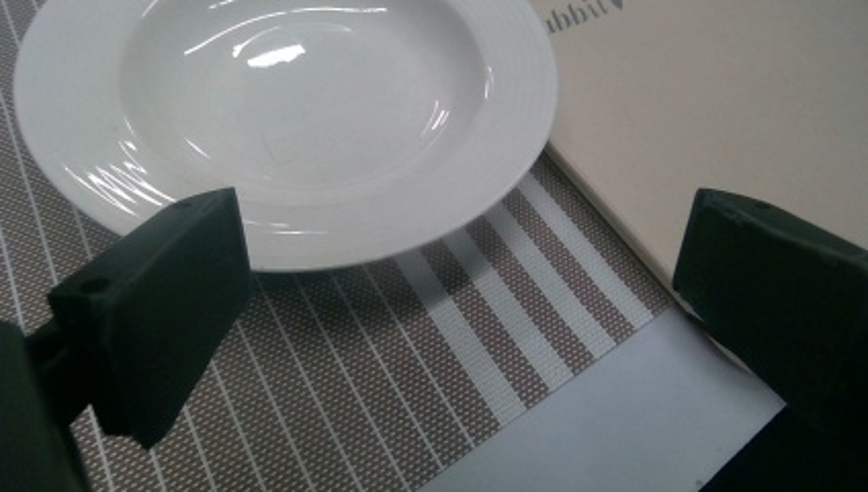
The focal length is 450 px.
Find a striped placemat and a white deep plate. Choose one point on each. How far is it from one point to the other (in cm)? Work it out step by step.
Striped placemat: pixel (387, 357), depth ~ 16.1 cm
White deep plate: pixel (359, 107), depth ~ 20.9 cm
Offset across the image ~ 10.7 cm
Depth offset = 20.9 - 16.1 = 4.8 cm
Distance = sqrt(offset across the image**2 + depth offset**2) = sqrt(10.7**2 + 4.8**2) = 11.7 cm
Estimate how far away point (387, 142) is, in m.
0.200
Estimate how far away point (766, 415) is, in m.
0.167
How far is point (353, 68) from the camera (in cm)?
22.0
